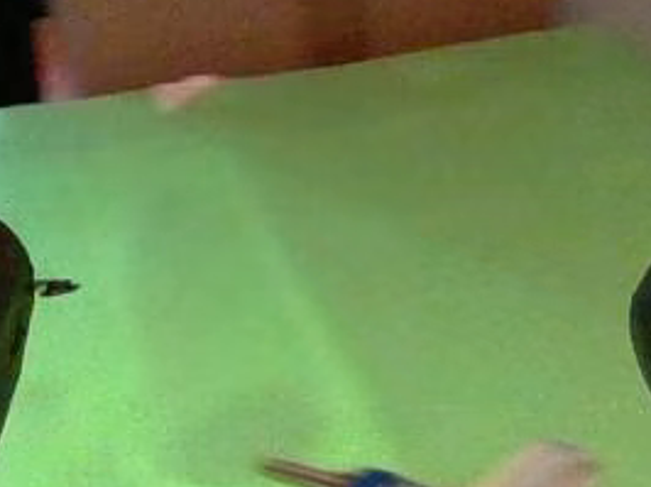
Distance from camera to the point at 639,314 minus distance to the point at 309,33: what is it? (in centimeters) approx. -50.9 centimetres
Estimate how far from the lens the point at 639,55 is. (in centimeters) approx. 58.7 centimetres
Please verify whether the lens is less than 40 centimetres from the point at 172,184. no
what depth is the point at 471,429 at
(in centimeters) approx. 33.1 centimetres
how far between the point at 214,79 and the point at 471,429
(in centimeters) approx. 32.1 centimetres
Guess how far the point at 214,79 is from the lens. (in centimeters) approx. 58.4 centimetres
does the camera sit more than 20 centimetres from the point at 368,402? yes
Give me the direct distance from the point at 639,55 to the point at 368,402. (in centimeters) approx. 34.0 centimetres
